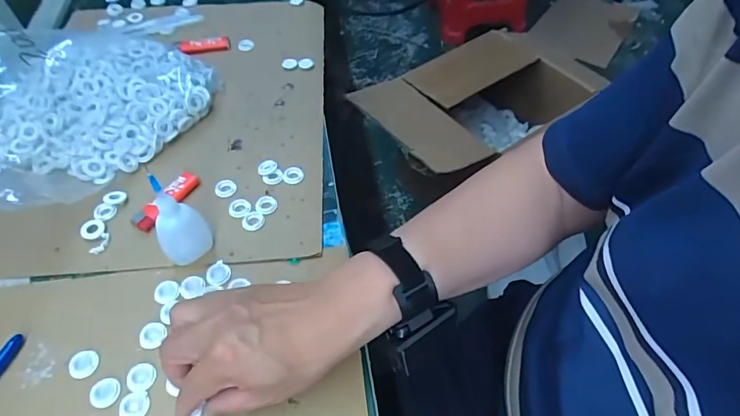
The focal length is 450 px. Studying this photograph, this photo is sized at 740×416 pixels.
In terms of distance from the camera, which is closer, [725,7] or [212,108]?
[725,7]

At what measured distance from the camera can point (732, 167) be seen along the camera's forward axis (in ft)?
0.77

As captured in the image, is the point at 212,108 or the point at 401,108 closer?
the point at 212,108

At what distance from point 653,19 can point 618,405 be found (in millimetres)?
2255

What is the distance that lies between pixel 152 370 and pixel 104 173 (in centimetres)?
24.9

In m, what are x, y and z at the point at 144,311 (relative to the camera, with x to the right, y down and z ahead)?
(-0.210, 0.097, 0.421)

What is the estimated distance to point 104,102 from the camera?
544mm

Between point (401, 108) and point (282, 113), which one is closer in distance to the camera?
point (282, 113)

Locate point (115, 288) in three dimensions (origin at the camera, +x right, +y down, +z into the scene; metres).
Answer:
(-0.245, 0.077, 0.436)

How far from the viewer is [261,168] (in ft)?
1.70

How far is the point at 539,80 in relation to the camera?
1303 mm

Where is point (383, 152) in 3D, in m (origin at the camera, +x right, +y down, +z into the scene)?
(0.045, -0.184, 1.506)

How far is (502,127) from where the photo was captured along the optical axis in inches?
51.75

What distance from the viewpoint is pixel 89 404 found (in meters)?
0.37

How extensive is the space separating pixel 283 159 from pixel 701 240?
1.337ft

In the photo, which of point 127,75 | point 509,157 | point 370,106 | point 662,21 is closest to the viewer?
point 509,157

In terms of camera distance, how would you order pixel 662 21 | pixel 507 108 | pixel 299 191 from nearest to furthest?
1. pixel 299 191
2. pixel 507 108
3. pixel 662 21

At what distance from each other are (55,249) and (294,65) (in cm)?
37.2

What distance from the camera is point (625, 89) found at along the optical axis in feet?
1.12

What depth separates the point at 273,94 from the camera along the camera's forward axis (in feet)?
2.01

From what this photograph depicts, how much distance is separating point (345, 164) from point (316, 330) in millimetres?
1176

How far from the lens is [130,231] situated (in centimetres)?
47.3

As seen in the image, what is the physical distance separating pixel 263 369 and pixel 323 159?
0.29 meters
